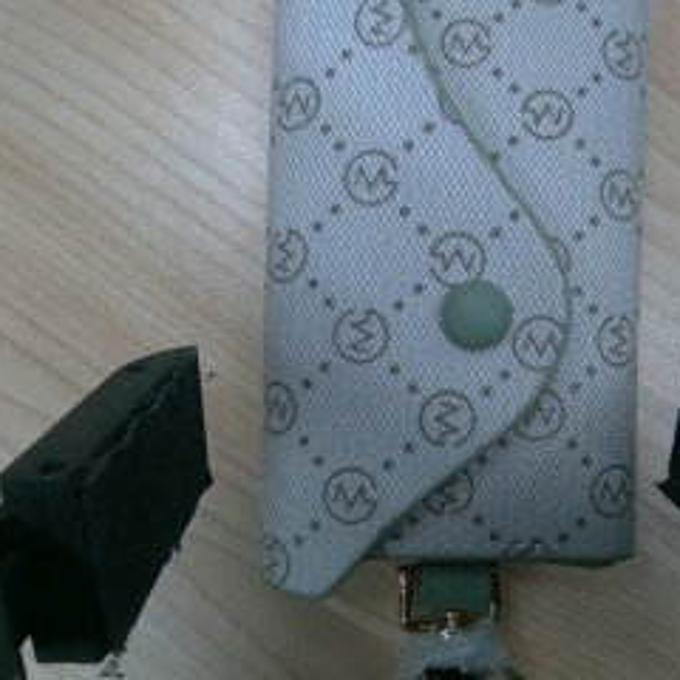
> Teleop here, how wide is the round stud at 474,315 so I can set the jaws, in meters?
Maybe 0.011 meters.
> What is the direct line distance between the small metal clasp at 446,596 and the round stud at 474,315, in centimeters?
5.2 centimeters
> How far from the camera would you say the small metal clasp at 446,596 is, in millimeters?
Its depth is about 109 millimeters.
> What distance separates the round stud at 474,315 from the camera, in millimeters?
Maybe 92 millimeters.
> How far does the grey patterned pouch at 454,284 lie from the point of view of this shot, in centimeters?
Depth: 9.4 centimeters.
